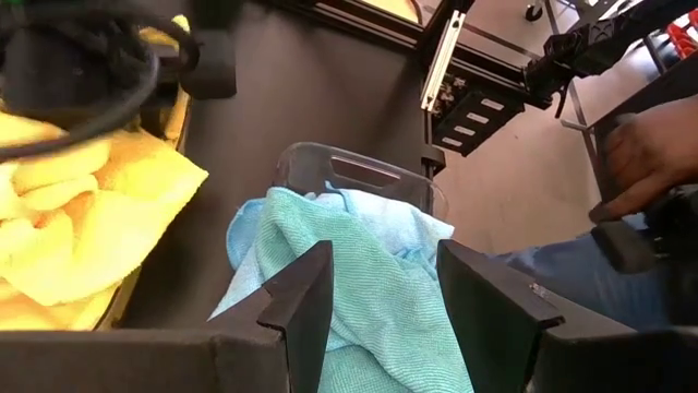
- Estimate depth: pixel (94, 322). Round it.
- 21 centimeters.
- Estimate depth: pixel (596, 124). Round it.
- 226 centimeters.
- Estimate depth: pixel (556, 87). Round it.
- 64 centimeters.
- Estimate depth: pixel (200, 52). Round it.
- 26 centimeters.
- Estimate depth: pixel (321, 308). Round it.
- 9 centimeters.
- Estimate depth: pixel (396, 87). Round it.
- 56 centimeters.
